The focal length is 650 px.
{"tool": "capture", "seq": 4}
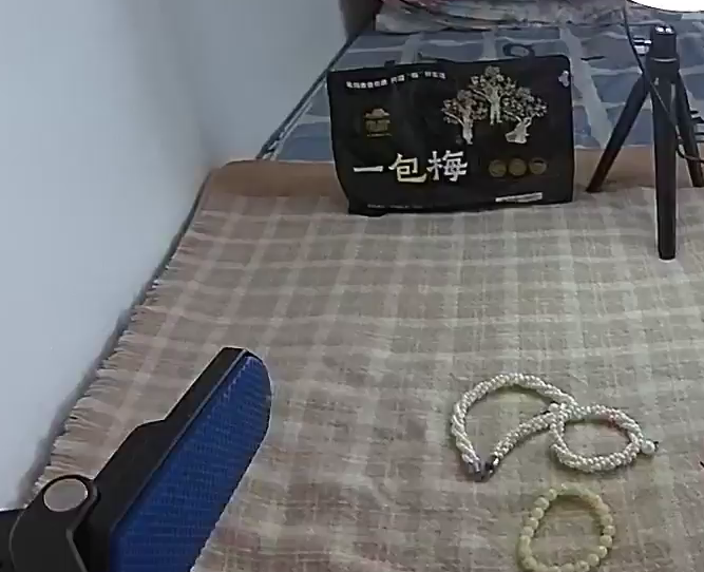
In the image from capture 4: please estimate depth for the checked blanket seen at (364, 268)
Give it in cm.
58.5cm
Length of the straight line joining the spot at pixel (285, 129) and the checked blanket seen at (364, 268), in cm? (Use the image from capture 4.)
42.7cm
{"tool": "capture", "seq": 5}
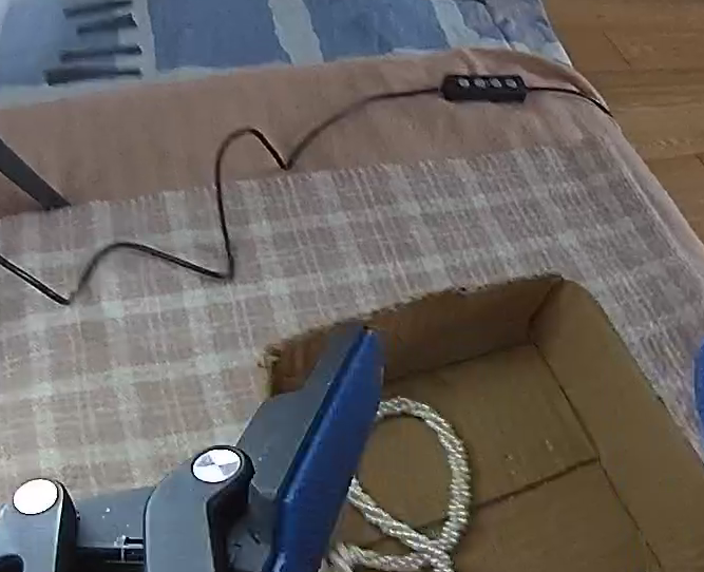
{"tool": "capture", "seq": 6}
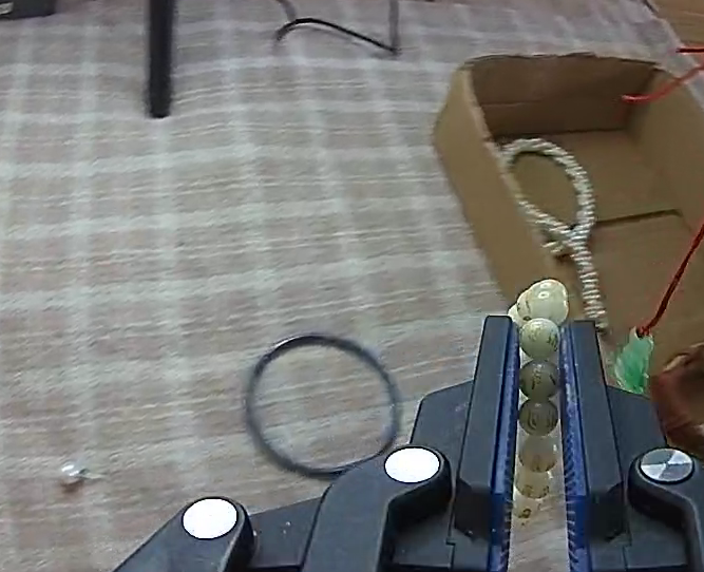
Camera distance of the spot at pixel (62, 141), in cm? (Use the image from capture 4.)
49.9cm
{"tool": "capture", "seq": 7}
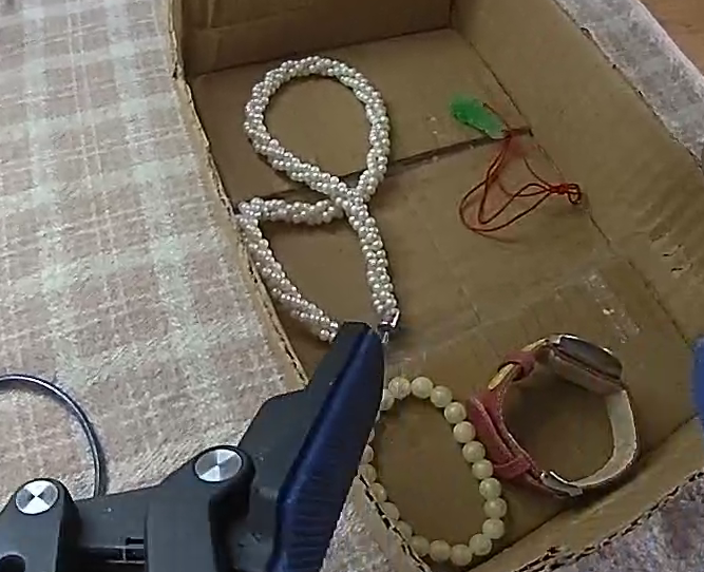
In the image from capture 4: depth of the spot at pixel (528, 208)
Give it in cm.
62.1cm
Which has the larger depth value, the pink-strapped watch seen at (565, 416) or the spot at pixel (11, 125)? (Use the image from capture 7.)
the spot at pixel (11, 125)
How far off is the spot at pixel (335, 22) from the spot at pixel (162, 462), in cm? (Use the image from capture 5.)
39.7cm
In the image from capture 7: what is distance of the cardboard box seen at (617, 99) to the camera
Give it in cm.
25.6cm
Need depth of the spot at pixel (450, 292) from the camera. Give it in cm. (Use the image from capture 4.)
53.9cm
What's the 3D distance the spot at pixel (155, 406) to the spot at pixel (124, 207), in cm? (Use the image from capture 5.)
13.0cm
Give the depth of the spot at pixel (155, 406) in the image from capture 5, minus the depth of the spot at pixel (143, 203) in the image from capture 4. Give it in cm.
-29.5cm
